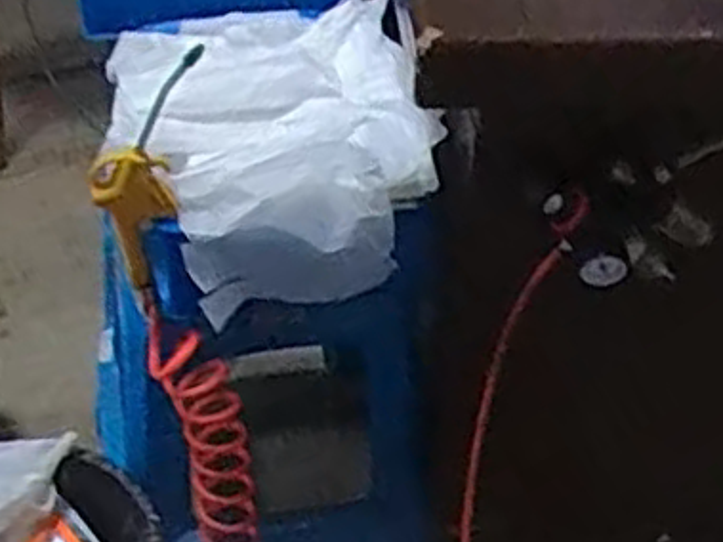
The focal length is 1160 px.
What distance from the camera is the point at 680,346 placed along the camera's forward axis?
1038 mm

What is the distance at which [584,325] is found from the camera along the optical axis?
3.292ft

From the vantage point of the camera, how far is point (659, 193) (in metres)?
0.878

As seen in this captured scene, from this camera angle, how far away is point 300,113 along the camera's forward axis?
2.945 ft

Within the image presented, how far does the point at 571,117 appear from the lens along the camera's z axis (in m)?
0.860

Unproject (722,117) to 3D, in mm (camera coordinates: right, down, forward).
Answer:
(257, -110, 829)

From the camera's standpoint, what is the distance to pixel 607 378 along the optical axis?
3.476 feet

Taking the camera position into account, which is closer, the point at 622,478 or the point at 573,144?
the point at 573,144

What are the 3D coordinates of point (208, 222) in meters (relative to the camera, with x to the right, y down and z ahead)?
(-0.124, -0.040, 0.936)

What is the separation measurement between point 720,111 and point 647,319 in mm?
237

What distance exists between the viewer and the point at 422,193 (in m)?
0.964

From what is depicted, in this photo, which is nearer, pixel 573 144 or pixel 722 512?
pixel 573 144

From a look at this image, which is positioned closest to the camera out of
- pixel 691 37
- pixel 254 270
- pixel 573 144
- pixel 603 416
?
pixel 691 37

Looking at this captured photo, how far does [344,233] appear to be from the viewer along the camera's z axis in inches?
37.57

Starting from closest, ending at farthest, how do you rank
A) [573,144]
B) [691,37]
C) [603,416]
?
[691,37] < [573,144] < [603,416]

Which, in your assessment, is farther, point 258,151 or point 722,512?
point 722,512

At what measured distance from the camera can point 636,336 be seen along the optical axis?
1020 millimetres

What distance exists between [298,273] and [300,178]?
98mm

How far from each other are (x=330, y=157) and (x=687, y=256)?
30.3cm

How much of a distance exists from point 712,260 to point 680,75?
0.203m

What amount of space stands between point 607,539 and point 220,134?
590mm

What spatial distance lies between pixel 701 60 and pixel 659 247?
17.2cm

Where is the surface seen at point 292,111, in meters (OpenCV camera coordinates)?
(-0.053, -0.123, 0.894)
